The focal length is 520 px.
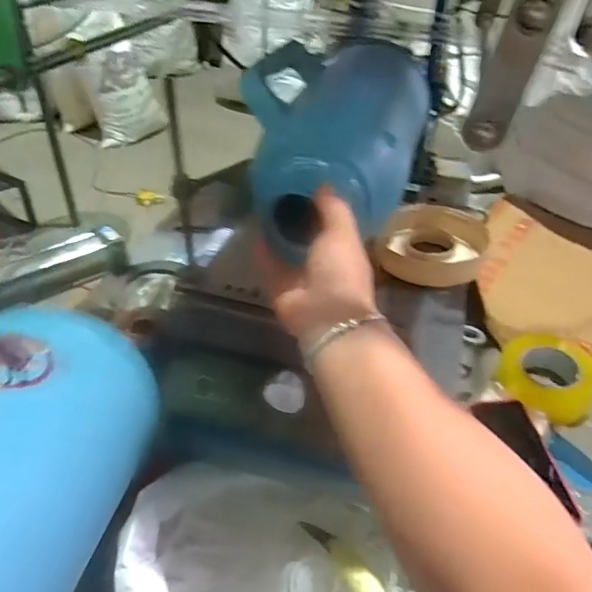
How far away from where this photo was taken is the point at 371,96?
51.1 cm

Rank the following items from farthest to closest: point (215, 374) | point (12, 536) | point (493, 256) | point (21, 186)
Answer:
1. point (21, 186)
2. point (493, 256)
3. point (215, 374)
4. point (12, 536)

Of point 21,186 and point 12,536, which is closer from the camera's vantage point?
point 12,536

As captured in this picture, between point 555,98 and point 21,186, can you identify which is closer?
point 555,98

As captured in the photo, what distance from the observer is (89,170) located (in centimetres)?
231.2

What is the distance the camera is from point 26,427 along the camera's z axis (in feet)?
0.86

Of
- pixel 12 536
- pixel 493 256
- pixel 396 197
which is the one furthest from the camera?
pixel 493 256

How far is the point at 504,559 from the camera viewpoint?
0.26 meters

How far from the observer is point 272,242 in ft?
1.50

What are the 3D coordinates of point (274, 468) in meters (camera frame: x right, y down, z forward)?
(-0.030, 0.243, 0.738)

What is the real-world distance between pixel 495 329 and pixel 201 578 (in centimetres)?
56.3

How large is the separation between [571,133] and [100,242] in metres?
0.95

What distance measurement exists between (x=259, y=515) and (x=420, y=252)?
430 millimetres

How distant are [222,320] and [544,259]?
0.67m

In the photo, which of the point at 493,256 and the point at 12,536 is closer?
the point at 12,536

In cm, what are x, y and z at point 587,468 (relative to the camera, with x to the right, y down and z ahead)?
(35.5, 21.0, 63.8)

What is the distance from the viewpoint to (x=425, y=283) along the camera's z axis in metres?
0.72

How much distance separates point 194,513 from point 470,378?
1.392 ft

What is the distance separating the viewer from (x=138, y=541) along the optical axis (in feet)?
2.05

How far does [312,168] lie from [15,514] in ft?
1.14

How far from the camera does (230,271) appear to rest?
0.67 metres

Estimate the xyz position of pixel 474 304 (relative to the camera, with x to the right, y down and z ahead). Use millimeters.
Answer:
(277, 14, 810)

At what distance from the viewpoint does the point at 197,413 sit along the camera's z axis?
66.3 centimetres
